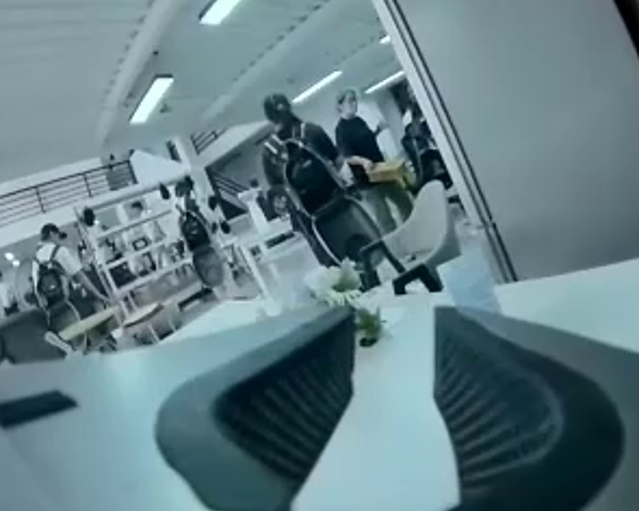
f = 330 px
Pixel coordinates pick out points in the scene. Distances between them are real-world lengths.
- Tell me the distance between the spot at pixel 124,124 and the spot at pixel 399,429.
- 5.05 metres
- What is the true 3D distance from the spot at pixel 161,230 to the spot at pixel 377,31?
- 4.12 metres
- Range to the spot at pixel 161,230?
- 4.86 metres
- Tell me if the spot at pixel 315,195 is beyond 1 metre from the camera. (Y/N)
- Y
